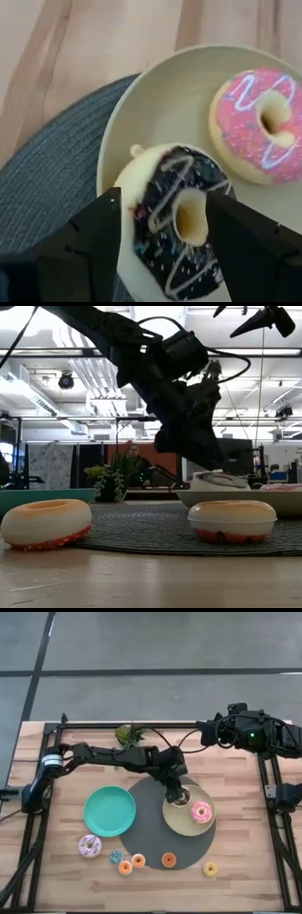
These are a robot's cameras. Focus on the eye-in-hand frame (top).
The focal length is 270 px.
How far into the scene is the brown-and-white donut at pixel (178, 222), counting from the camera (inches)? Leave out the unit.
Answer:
5.4
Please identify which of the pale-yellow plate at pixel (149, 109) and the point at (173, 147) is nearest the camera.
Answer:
point at (173, 147)
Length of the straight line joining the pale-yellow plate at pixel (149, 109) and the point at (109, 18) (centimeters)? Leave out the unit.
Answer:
8.4
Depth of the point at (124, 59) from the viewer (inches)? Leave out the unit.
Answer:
7.8
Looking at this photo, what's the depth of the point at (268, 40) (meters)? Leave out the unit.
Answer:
0.246
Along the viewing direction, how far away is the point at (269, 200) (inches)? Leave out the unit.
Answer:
7.8
